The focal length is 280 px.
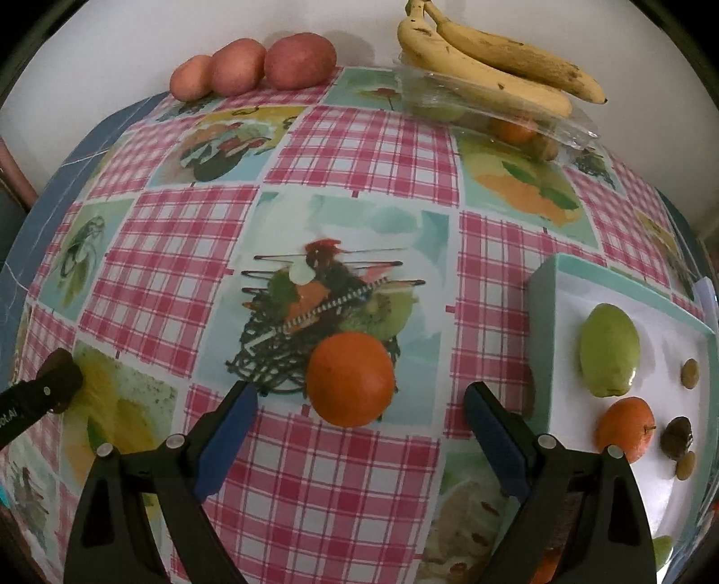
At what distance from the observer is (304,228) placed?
14.4 cm

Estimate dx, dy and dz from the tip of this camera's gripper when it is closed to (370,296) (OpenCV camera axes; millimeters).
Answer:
(5, -42, 2)

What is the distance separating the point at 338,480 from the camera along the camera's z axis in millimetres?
101

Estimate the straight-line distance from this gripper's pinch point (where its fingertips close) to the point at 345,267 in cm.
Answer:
5.8

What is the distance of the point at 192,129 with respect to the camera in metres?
0.192

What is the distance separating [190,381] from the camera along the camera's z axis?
0.115 meters

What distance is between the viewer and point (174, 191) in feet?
0.522

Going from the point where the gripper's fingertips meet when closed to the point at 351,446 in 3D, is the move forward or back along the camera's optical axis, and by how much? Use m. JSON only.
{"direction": "back", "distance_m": 0.023}

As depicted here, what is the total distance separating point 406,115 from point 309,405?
0.236 meters

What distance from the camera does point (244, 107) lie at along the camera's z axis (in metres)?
0.205

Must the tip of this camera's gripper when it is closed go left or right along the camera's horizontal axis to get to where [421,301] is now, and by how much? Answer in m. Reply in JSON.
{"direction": "right", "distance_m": 0.029}

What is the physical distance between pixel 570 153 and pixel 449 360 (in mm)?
252

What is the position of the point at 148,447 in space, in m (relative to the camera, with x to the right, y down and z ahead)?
(-0.110, 0.073, 0.100)

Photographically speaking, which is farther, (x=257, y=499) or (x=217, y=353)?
(x=217, y=353)

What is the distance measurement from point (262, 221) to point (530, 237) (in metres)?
0.160

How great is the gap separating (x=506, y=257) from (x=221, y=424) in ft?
0.513

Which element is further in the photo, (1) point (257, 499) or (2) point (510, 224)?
(2) point (510, 224)

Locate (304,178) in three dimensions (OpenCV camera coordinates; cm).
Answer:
(-3.3, -8.1, 15.6)

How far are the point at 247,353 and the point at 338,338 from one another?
0.052 metres

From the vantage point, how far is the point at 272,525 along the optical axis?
0.091 m

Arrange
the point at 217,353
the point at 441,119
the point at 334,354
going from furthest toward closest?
the point at 441,119, the point at 217,353, the point at 334,354

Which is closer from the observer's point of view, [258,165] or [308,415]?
[308,415]

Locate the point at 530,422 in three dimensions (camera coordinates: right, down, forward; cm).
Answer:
(7.4, 4.9, 9.4)

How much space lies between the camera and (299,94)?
21.5 cm

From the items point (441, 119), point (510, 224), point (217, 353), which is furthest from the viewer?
point (441, 119)

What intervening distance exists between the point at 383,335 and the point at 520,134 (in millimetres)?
210

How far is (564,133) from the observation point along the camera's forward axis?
0.141 meters
